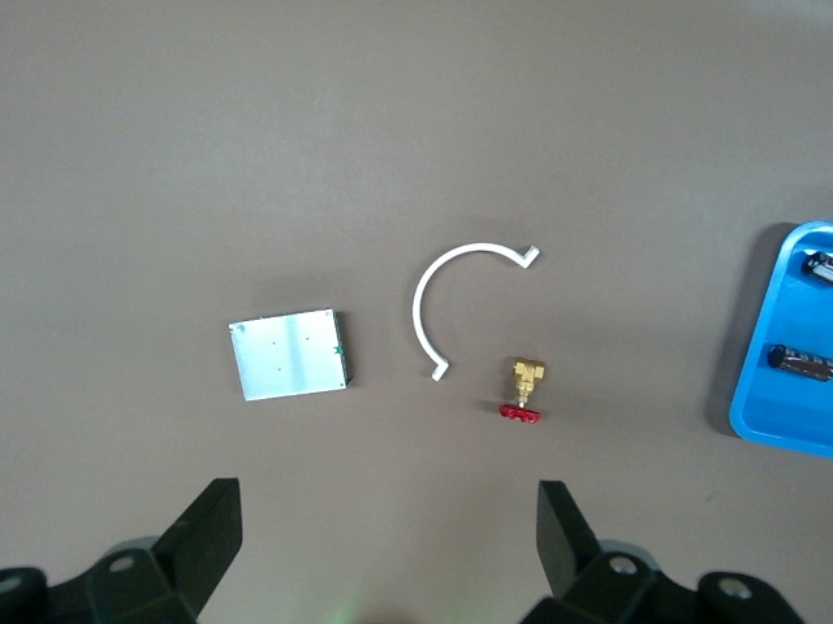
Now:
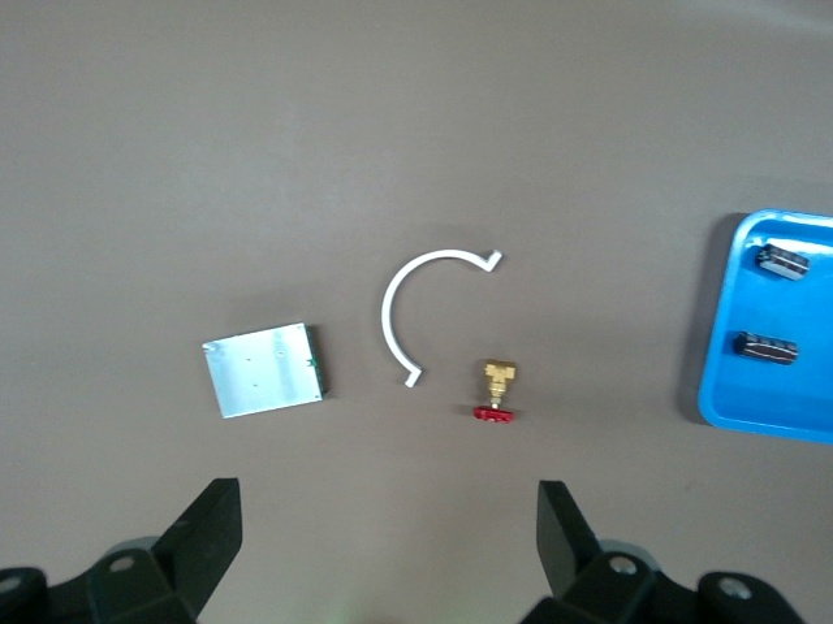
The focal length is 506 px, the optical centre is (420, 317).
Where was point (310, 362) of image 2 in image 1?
[336, 349]
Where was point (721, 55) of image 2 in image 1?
[784, 56]
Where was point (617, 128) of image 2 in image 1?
[668, 127]
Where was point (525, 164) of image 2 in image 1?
[569, 159]
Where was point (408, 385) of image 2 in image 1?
[434, 378]
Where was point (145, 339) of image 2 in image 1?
[169, 316]
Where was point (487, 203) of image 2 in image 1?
[528, 197]
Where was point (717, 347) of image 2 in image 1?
[754, 359]
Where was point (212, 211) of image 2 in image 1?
[245, 189]
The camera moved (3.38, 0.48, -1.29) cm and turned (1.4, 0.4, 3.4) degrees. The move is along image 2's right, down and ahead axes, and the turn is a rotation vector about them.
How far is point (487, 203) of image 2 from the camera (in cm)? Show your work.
Same point in image 1: (528, 197)
Lens distortion: small
With the camera's turn undone = (528, 197) rotated by (-1.4, -0.4, -3.4) degrees = (517, 204)
Parallax in x = 517 - 487 = 30 px
Pixels from centre = 517 - 420 = 97 px
Depth = (focal length * move right - pixels from centre * move ahead) / parallax = (506 * 3.38 - 97 * (-1.29)) / 30 = (1710.28 - (-125.13)) / 30 = 1835.41 / 30 = 61.2 cm
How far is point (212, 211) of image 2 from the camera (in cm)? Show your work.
Same point in image 1: (245, 189)
Lens distortion: small
With the camera's turn undone = (245, 189) rotated by (-1.4, -0.4, -3.4) degrees = (235, 212)
Parallax in x = 235 - 212 = 23 px
Pixels from centre = 235 - 420 = -185 px
Depth = (focal length * move right - pixels from centre * move ahead) / parallax = (506 * 3.38 - (-185) * (-1.29)) / 23 = (1710.28 - 238.65) / 23 = 1471.63 / 23 = 64.0 cm
